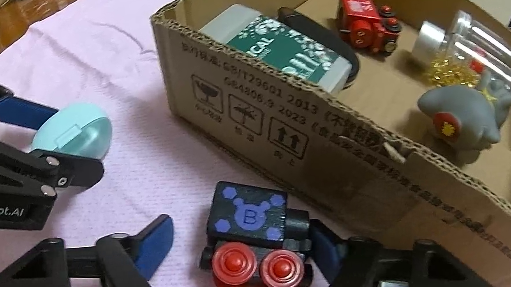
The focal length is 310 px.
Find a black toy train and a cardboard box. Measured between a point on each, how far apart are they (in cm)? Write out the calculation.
Black toy train: pixel (258, 242), depth ≈ 13.2 cm
Cardboard box: pixel (358, 152), depth ≈ 11.7 cm
Offset across the image ≈ 5.6 cm
Depth offset = 13.2 - 11.7 = 1.5 cm
Total distance = sqrt(offset across the image^2 + depth offset^2) = sqrt(5.6^2 + 1.5^2) = 5.8 cm
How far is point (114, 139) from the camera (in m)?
0.191
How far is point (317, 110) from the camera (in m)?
0.116
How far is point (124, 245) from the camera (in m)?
0.098
